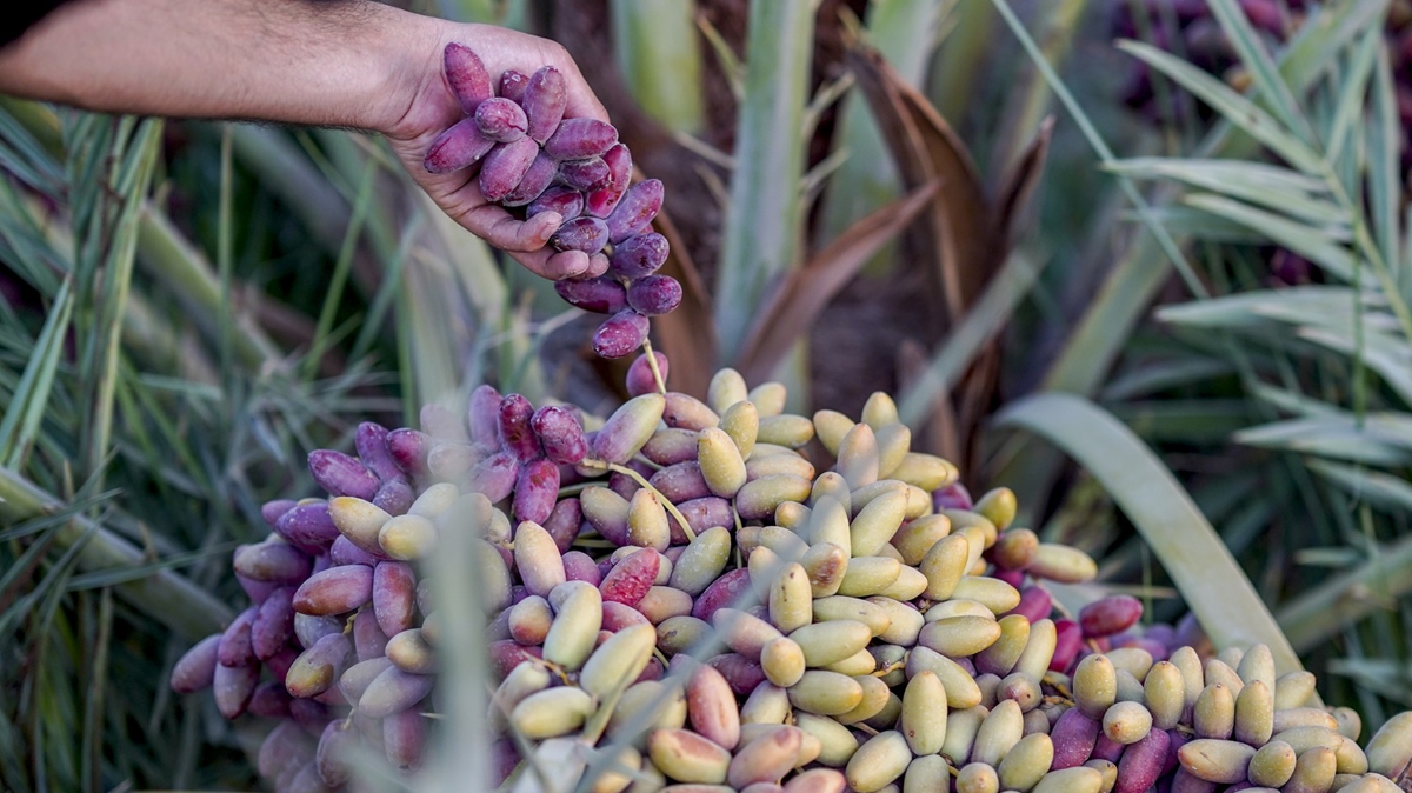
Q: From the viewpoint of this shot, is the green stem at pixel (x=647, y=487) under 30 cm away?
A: no
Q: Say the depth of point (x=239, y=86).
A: Its depth is about 64.1 cm.
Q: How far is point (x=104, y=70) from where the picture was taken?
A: 59.9 cm or so.
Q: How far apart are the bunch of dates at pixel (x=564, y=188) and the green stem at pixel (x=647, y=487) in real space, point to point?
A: I get 14.5 cm.
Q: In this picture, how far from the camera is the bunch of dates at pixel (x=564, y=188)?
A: 67.4 cm, roughly.
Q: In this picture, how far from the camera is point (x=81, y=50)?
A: It's about 58.9 cm away.
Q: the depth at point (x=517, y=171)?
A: That's 65.0 cm.
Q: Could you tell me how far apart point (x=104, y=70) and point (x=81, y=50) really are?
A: Just about 1.3 cm.
